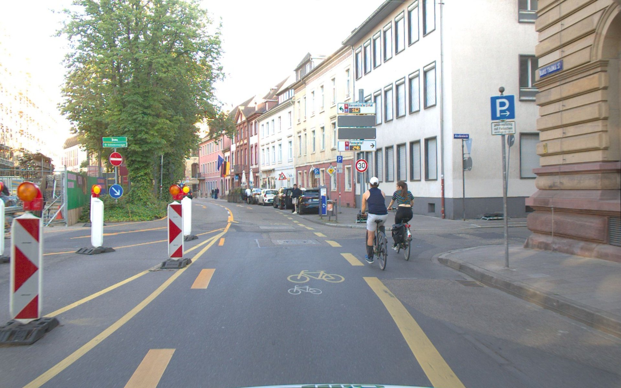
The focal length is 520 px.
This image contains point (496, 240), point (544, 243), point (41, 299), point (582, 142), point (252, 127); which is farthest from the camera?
point (252, 127)

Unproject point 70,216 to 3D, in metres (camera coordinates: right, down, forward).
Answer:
(-9.51, 0.93, 20.29)

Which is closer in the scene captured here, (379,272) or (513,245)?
(379,272)

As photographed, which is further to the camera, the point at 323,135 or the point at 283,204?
the point at 323,135

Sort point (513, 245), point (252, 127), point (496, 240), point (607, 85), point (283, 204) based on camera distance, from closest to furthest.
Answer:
point (607, 85) < point (513, 245) < point (496, 240) < point (283, 204) < point (252, 127)

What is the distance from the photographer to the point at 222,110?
39517 mm

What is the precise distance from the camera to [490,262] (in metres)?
9.88

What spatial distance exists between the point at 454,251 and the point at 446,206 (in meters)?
11.6

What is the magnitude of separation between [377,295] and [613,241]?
16.1ft

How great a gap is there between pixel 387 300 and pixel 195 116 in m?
31.7

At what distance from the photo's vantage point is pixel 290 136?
5636 cm

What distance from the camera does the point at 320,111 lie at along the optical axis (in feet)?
150

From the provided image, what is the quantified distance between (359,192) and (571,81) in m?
26.2

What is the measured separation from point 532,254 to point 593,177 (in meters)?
1.85

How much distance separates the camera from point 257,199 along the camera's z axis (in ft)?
171

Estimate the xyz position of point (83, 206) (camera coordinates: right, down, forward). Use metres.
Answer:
(-10.91, 0.70, 24.52)

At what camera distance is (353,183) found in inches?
1508

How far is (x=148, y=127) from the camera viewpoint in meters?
24.6

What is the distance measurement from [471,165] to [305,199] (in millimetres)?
12035

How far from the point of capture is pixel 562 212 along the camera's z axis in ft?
36.3

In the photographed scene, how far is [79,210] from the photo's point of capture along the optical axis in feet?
75.4

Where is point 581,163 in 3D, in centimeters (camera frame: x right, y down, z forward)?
(538, -53, 1056)
